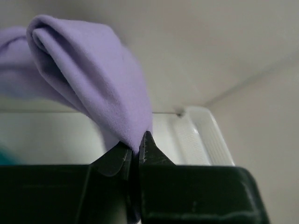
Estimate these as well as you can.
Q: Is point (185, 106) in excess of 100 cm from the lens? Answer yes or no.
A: No.
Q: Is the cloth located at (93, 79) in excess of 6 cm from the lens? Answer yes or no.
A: Yes.
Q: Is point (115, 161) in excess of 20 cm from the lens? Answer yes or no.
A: No.
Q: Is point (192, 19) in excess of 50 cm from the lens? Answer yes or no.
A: No.
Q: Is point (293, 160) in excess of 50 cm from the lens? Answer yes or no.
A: Yes.
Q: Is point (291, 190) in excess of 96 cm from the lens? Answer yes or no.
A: No.
